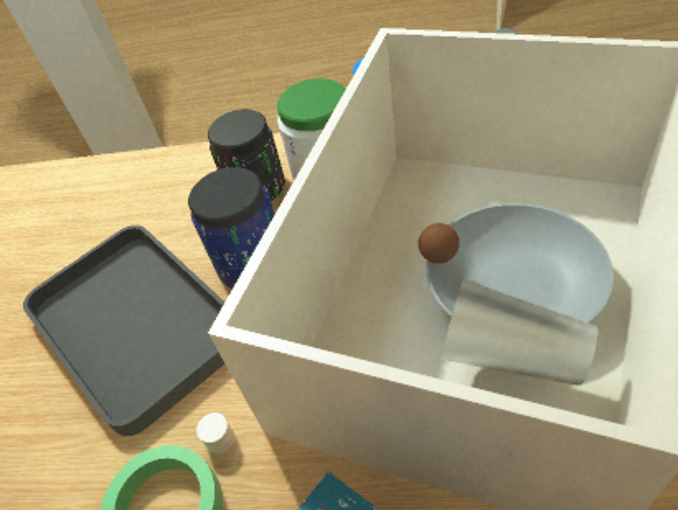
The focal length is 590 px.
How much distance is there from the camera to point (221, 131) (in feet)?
2.26

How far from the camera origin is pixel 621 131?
628 mm

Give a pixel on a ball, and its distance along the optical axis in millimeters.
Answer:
(439, 243), 568 millimeters

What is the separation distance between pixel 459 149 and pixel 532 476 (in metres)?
0.42

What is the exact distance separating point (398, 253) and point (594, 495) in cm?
32.7

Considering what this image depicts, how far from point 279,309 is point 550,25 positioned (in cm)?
195.3

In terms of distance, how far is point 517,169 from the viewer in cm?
71.0

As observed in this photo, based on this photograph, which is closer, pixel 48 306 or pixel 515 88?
pixel 515 88

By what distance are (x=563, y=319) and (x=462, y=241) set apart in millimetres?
176

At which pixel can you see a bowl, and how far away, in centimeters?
(527, 259), 62.1 centimeters

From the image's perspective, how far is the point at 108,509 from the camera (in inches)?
19.18

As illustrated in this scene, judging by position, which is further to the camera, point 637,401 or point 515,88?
point 515,88

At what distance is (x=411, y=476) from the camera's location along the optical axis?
0.49m

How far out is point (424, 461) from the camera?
45.2cm

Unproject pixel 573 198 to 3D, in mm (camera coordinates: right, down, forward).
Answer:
(261, -61, 673)

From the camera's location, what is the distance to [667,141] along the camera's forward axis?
1.846ft

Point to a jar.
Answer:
[230,218]

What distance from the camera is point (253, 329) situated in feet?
1.50

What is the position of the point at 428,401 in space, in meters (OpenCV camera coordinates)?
(0.057, 0.094, 0.374)
